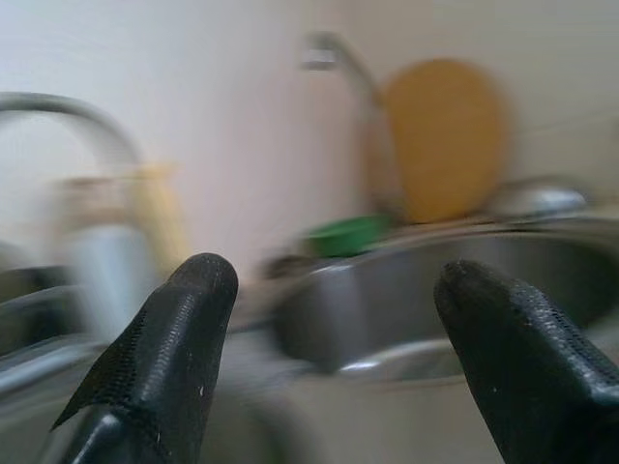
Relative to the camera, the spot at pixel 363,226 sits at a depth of 24 in.
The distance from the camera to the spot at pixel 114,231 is 17 in.
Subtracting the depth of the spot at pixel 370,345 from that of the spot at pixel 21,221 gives -6 in.
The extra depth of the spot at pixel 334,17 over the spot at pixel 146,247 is 14 in.
